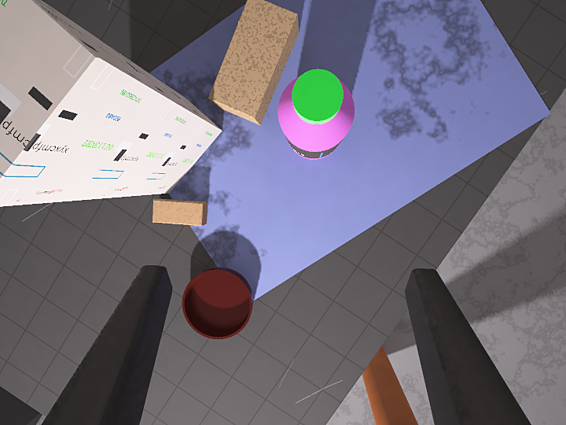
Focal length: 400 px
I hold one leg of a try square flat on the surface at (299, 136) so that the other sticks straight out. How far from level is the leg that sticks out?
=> ~23°
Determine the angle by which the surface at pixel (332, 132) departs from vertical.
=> ~23°
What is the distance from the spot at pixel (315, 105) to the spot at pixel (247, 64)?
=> ~6.0 inches
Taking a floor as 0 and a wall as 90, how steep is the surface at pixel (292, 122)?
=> ~67°
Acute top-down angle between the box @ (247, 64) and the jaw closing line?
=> ~67°
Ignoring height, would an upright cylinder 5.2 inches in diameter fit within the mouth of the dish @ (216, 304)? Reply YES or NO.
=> NO
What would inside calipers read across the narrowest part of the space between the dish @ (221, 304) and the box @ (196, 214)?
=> ~1.8 inches
